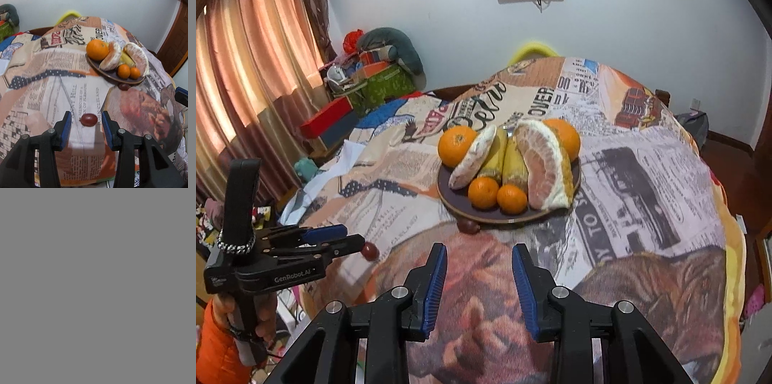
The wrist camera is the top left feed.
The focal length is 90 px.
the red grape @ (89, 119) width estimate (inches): 1.1
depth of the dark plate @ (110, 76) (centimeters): 21.9
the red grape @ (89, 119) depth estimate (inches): 5.4
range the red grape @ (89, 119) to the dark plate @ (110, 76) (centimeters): 12.8
